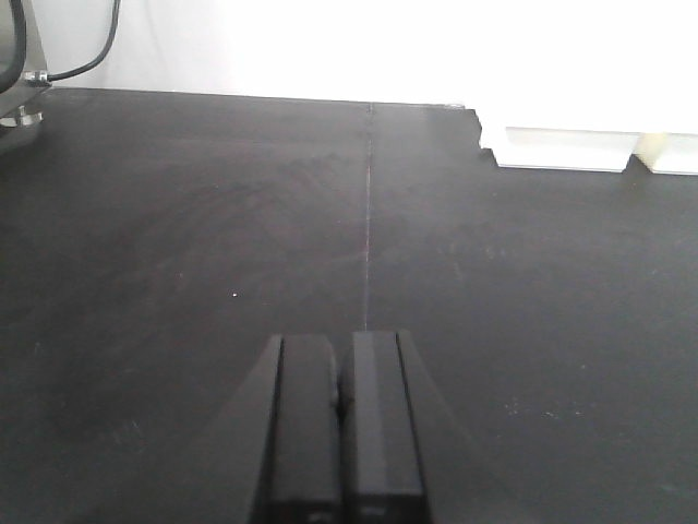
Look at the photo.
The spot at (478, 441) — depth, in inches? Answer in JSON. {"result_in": 11.0}
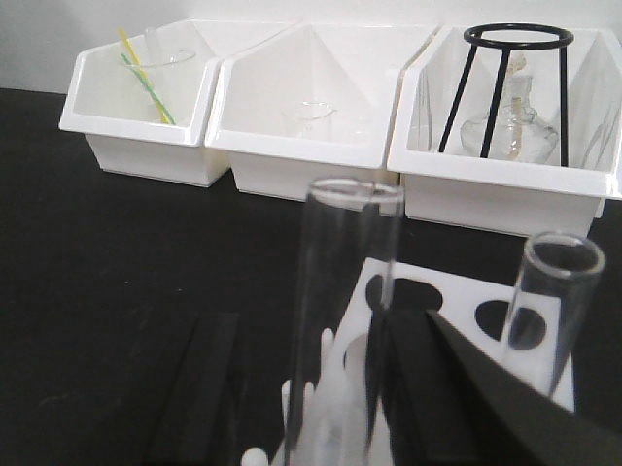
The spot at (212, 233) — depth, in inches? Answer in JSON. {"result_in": 15.4}
